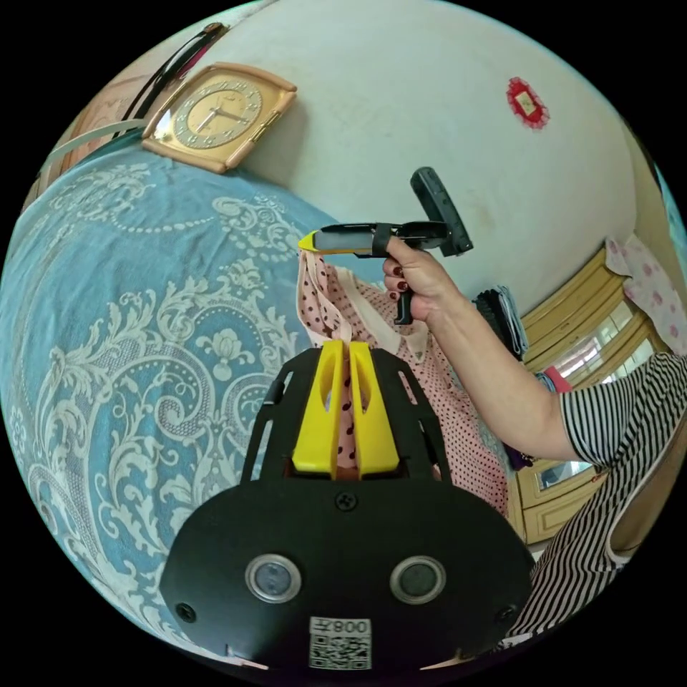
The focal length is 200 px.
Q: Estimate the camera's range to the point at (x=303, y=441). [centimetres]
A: Somewhere near 6.8 centimetres.
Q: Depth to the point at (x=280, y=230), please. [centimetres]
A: It's 35.4 centimetres away.
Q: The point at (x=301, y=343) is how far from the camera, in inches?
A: It's roughly 9.6 inches from the lens.
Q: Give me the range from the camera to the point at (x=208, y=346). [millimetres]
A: Approximately 163 millimetres.
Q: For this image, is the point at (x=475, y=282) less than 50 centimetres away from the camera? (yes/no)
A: No.
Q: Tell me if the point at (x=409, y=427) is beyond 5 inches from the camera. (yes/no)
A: No.
